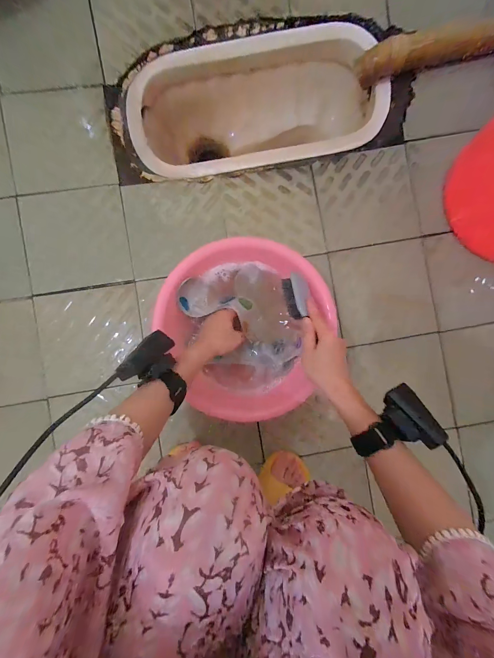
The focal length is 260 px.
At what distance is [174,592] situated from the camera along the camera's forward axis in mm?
168

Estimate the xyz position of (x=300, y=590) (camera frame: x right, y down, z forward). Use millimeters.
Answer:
(36, 176, 176)

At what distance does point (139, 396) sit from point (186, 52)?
2.327 ft

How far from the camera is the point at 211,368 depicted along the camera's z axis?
47.9 centimetres

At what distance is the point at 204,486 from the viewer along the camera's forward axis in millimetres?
196

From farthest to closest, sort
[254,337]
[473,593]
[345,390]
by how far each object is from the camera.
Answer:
[254,337]
[345,390]
[473,593]

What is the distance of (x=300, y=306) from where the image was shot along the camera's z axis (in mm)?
409

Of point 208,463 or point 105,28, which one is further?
point 105,28

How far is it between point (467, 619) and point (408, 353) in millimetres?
422

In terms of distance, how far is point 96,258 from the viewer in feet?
1.688

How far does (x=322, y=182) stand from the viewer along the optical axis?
0.545 m

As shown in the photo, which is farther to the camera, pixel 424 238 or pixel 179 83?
pixel 179 83

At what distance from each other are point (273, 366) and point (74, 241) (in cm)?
44.8

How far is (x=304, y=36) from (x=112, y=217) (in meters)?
0.559

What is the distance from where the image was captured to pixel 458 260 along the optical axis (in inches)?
22.60

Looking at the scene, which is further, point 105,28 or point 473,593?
point 105,28

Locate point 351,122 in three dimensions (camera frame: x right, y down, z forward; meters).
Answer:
(0.275, -0.543, 0.690)

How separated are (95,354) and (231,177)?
458 mm

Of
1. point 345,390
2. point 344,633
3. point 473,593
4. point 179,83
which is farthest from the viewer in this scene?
point 179,83

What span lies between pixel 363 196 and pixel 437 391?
16.94 inches

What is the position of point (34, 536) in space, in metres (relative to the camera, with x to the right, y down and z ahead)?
(-0.129, 0.125, 0.159)

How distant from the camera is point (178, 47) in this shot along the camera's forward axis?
0.546 metres

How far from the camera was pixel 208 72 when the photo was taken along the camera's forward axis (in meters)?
0.601
